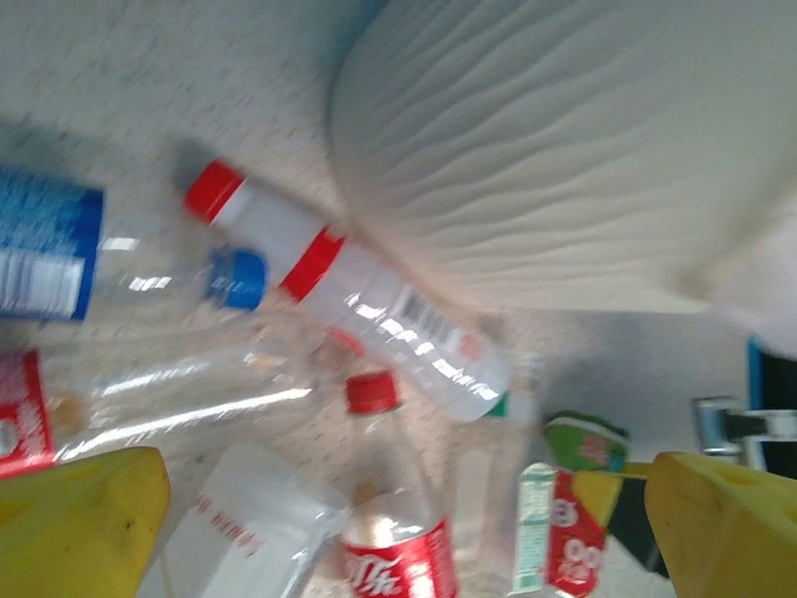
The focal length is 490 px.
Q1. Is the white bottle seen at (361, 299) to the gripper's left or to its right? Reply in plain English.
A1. The lateral correction needed for the white bottle seen at (361, 299) is to the left.

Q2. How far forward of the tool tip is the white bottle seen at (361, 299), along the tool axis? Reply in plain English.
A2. Looking down the gripper's axis, the fingertips are behind the white bottle seen at (361, 299) by 6.2 in.

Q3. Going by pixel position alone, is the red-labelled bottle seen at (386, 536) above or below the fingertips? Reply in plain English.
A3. In the picture, the red-labelled bottle seen at (386, 536) is below the fingertips.

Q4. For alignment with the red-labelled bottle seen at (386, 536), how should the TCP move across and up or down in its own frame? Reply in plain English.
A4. To line the gripper up with the red-labelled bottle seen at (386, 536) in its own frame, it should move 0.4 in left and 6.1 in down.

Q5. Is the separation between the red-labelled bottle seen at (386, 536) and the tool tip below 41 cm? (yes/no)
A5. Yes

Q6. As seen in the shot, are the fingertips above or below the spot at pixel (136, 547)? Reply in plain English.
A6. In the shot, the fingertips are above the spot at pixel (136, 547).

